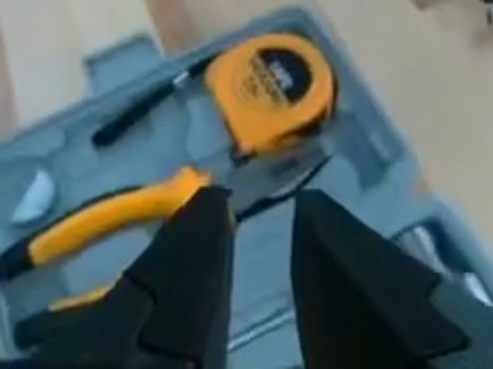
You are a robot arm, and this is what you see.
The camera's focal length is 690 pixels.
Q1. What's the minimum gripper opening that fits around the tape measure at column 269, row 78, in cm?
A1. The estimated width of the tape measure at column 269, row 78 is 5.7 cm.

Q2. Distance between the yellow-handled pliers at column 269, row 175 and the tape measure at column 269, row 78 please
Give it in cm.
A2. The tape measure at column 269, row 78 lies at a distance from the yellow-handled pliers at column 269, row 175 of about 5.1 cm.

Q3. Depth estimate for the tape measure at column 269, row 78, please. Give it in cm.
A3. The tape measure at column 269, row 78 has a depth from the camera of 34.2 cm.

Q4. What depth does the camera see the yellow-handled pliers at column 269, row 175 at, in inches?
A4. Seen from the camera, the yellow-handled pliers at column 269, row 175 lies at a depth of 12.6 in.

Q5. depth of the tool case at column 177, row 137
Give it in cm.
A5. The depth of the tool case at column 177, row 137 is 35.0 cm.

